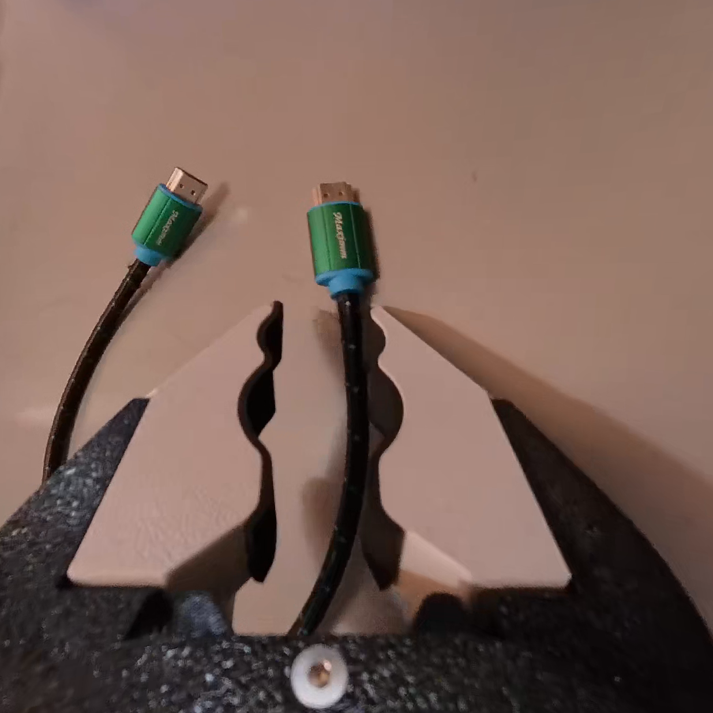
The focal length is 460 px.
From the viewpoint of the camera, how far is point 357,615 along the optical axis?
14.1 cm

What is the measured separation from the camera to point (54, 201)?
246 mm

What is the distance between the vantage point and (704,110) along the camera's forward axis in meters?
0.128

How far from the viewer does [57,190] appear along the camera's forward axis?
0.807ft

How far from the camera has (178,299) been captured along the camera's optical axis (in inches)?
7.67

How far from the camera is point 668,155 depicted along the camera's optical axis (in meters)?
0.130

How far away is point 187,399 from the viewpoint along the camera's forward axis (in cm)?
9.3

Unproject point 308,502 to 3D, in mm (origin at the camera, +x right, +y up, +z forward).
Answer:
(-17, -49, 154)

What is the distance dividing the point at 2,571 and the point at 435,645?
58 mm

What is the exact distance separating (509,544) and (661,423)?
0.074 metres

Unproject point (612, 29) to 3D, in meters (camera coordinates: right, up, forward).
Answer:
(0.073, 0.094, 0.141)

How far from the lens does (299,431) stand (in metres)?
0.161

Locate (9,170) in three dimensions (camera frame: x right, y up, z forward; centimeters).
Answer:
(-21.6, 11.4, 27.1)

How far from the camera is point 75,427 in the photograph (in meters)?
0.208
